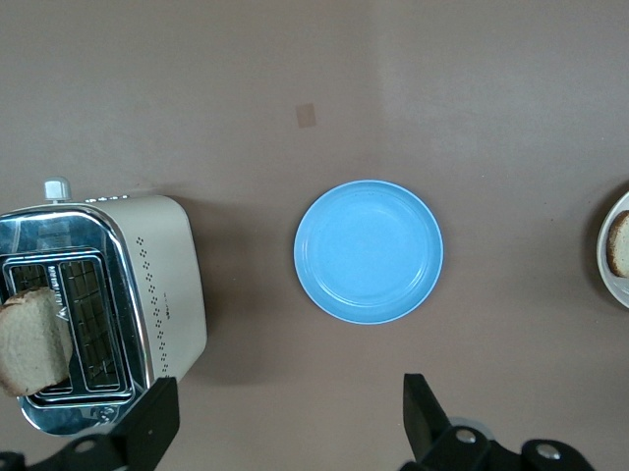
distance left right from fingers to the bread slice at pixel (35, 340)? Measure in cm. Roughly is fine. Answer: left: 27 cm
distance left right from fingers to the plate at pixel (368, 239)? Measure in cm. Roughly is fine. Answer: right: 8 cm
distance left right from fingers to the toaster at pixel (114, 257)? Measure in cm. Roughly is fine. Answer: left: 19 cm
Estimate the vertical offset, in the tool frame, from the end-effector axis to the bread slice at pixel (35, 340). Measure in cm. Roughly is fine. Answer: down: 6 cm
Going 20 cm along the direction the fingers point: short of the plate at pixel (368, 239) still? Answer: yes
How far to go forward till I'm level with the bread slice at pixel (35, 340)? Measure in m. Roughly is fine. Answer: 0.21 m
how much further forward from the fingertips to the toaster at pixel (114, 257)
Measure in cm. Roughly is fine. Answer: 21 cm
